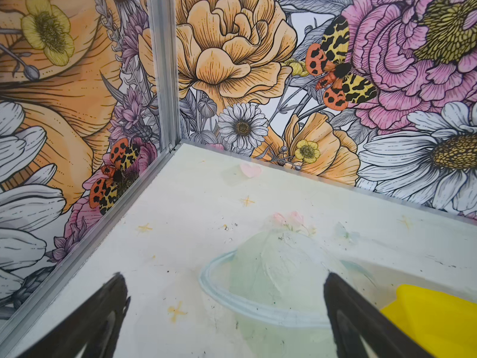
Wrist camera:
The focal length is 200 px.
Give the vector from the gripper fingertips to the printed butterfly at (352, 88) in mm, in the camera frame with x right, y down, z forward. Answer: (244, -205, 297)
